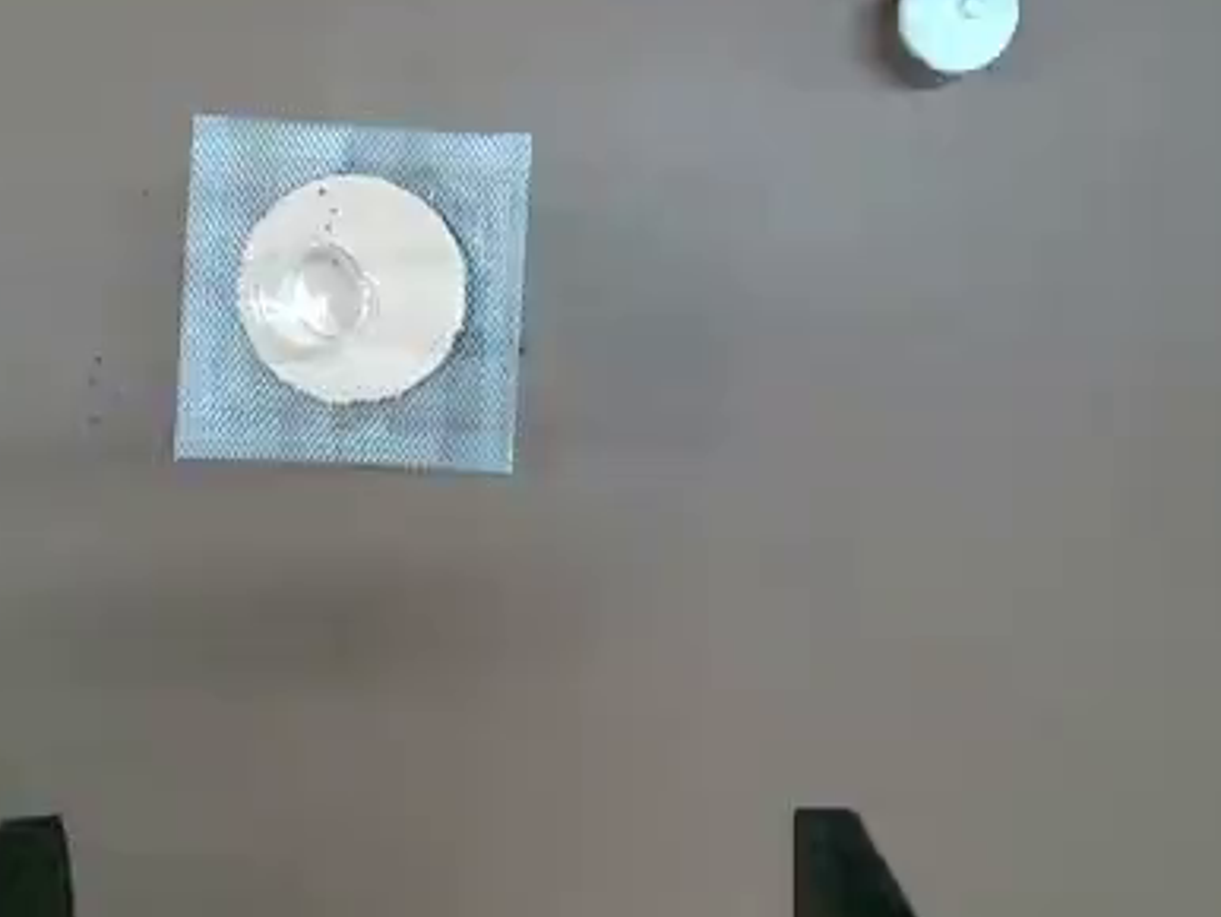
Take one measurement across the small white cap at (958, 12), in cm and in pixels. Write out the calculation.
True size ≈ 5.0 cm
Edges: (899, 12), (1016, 12)
Size in the image = 1016 - 899 = 117 px
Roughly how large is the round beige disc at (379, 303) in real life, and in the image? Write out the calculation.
True size ≈ 8.3 cm
Edges: (248, 238), (455, 341)
Size in the image = sqrt((455 - 248)^2 + (341 - 238)^2) = 231 px
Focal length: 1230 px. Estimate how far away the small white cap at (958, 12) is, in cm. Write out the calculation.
Depth = focal length * true size / size in the image = 1230 * 5.0 / 117 = 52.6 cm
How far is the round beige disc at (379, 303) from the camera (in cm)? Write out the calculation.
Depth = focal length * true size / size in the image = 1230 * 8.3 / 231 = 44.2 cm
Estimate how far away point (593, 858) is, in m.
0.599
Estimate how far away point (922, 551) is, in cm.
58.3
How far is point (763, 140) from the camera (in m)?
0.567
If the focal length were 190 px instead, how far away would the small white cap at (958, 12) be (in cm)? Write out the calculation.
Depth = focal length * true size / size in the image = 190 * 5.0 / 117 = 8.1 cm
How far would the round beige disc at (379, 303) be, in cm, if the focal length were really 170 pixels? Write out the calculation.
Depth = focal length * true size / size in the image = 170 * 8.3 / 231 = 6.1 cm
